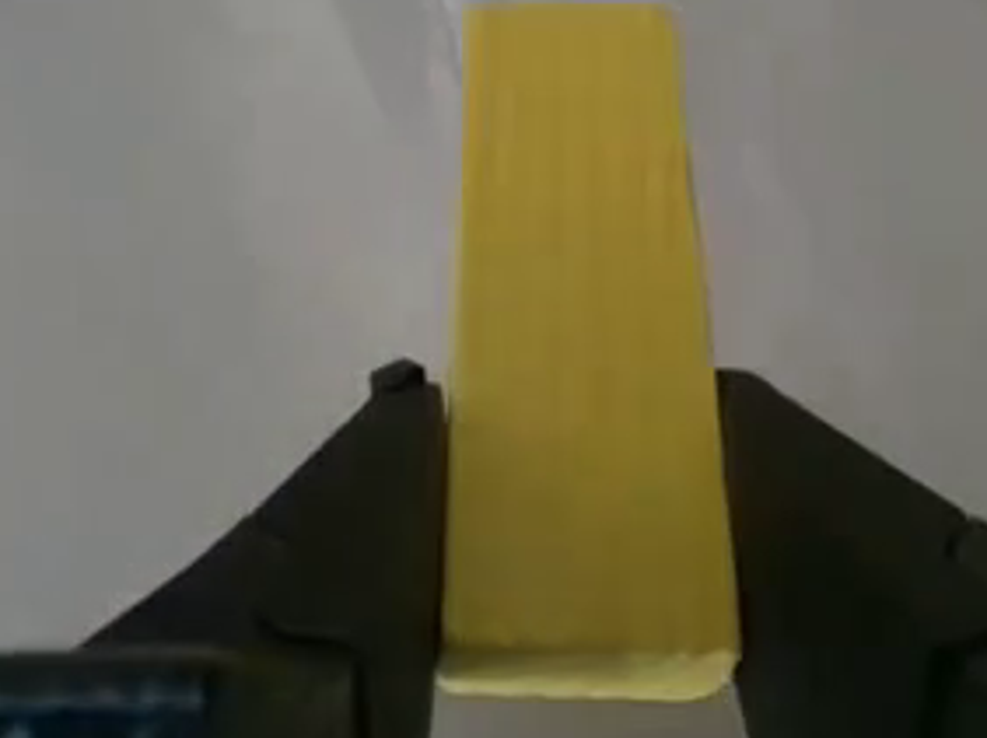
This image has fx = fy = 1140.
Q: Give your best guess for how wide the block is. Give it in millimeters. A rough figure will do. Write numbers in words.
A: Twenty-three millimetres
